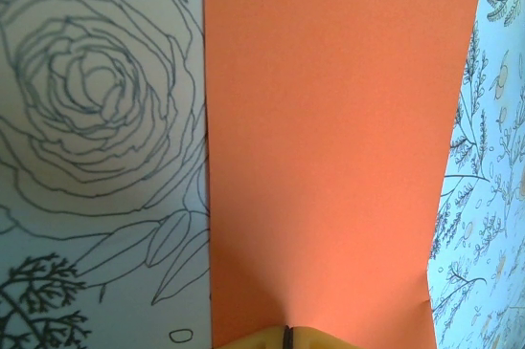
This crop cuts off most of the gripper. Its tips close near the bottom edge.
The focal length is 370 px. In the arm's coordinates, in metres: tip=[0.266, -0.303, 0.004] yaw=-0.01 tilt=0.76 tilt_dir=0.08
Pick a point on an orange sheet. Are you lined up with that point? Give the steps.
Orange sheet: pixel (334, 74)
Going straight down, the gripper lands at: (281, 343)
Gap right in the picture ≈ 0.017 m
Gap up in the picture ≈ 0.063 m
Picture right, in the arm's axes = (cos(yaw), sin(yaw)) = (cos(-0.01), sin(-0.01)) = (1.000, -0.010)
Picture up, in the arm's axes = (-sin(yaw), cos(yaw)) = (0.010, 1.000)
Move = gap right * picture right + gap up * picture up = 0.017 * (1.000, -0.010) + 0.063 * (0.010, 1.000) = (0.018, 0.063) m
New position = tip + move = (0.266, -0.303) + (0.018, 0.063) = (0.284, -0.240) m
Distance to move = sqrt(0.018^2 + 0.063^2) = 0.066 m
Lined up (within 0.02 m)? 0.066 >= 0.02, so no
